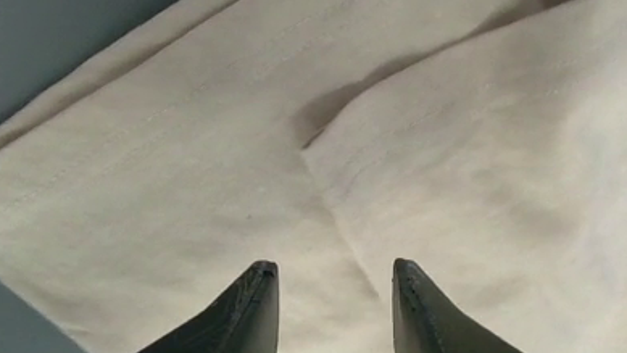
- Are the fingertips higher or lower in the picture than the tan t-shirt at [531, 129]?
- Lower
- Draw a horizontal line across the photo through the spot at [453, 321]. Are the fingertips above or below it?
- Above
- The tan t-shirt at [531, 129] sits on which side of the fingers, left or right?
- Right
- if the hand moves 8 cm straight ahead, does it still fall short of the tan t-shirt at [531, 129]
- No
